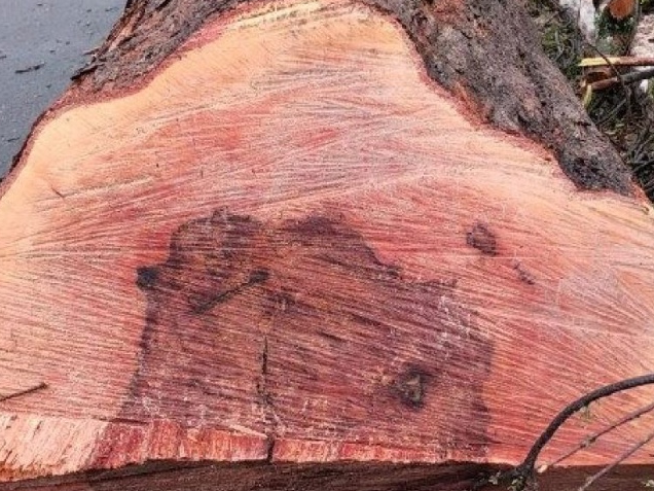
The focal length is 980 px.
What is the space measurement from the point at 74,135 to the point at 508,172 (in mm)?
665

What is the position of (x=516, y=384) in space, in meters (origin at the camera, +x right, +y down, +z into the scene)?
(0.26, 0.19, 1.38)

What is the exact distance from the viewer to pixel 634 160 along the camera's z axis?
2292mm

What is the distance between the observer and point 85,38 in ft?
14.9

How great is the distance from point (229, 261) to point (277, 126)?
0.22m

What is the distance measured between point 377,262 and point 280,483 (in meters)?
0.34

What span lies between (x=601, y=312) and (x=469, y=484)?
31cm

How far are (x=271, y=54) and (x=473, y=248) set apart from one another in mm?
427

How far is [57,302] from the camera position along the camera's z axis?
1.43 m

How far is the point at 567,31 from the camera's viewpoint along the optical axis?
3.39 m

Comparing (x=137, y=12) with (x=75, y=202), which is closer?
(x=75, y=202)

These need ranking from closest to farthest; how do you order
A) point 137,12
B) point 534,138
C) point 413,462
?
1. point 413,462
2. point 534,138
3. point 137,12

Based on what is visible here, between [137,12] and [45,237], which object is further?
[137,12]

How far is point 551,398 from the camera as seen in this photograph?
1385 mm

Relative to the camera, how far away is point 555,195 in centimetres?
145

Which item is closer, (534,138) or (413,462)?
(413,462)

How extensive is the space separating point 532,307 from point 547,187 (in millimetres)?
183

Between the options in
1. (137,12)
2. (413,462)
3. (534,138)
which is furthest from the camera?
(137,12)

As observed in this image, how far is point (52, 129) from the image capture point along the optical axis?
153 cm

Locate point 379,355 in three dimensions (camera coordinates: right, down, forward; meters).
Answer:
(0.07, 0.15, 1.38)

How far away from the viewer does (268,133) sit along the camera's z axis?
146 centimetres

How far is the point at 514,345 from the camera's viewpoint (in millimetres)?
1393

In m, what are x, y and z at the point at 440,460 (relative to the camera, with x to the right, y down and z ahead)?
(0.15, 0.29, 1.34)
